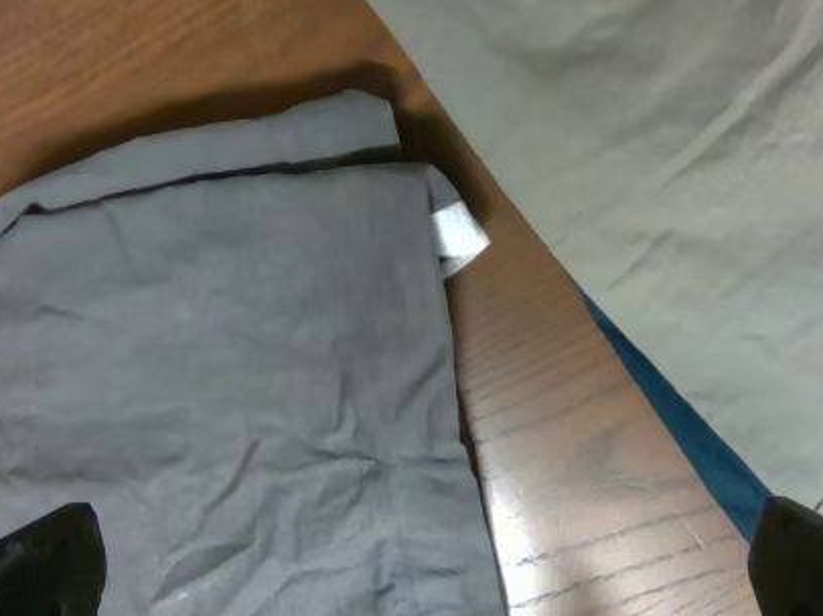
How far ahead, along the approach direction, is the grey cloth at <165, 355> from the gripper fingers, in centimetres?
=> I'd say 22.4 centimetres.
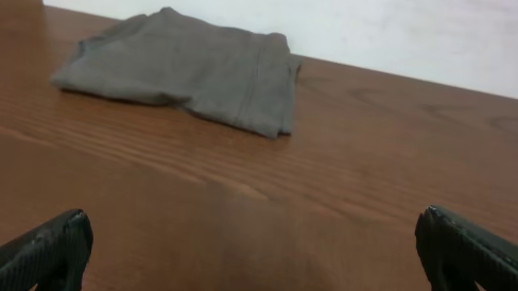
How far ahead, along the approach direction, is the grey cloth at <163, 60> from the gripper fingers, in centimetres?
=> I'd say 39.5 centimetres.
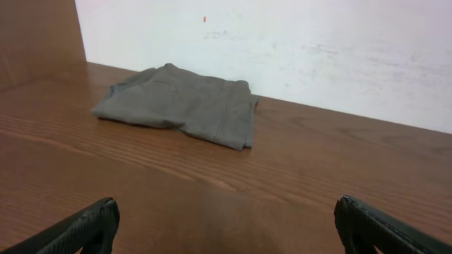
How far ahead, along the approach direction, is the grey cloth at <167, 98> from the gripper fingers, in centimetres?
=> I'd say 40.0 centimetres.
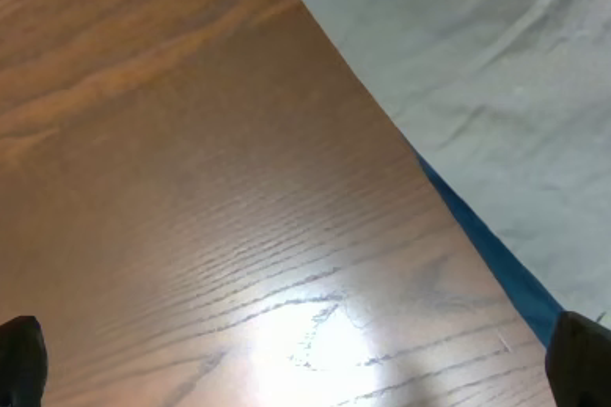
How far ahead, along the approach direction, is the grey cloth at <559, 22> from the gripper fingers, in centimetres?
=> I'd say 22.9 centimetres.
